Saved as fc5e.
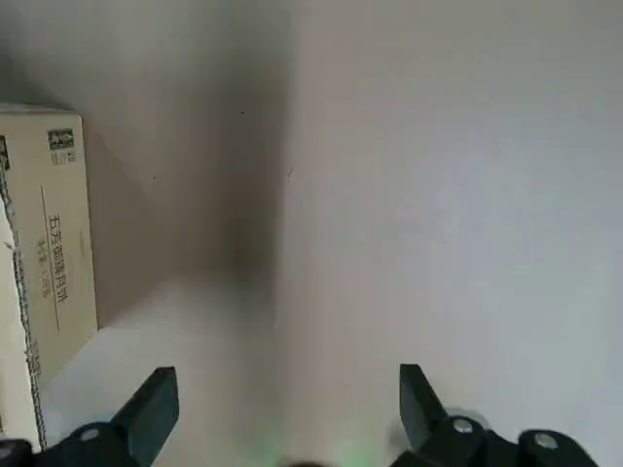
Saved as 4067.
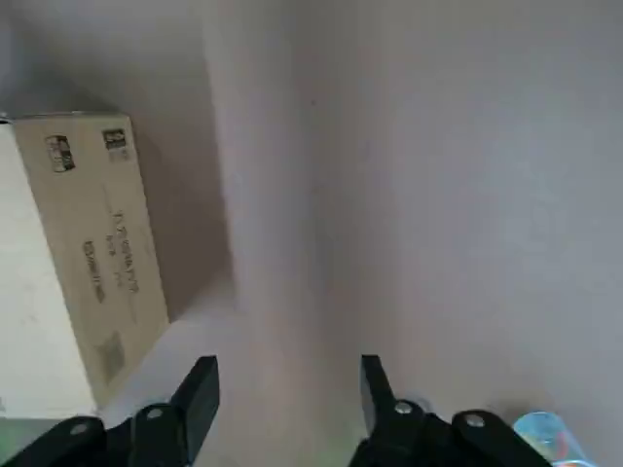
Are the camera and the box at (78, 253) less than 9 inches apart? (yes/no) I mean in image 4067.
no
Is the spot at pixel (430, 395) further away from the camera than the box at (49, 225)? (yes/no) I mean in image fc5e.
no
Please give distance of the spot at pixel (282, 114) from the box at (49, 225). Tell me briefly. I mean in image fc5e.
About 12 inches, straight-line.
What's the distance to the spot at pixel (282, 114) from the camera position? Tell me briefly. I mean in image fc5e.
Somewhere near 20 inches.
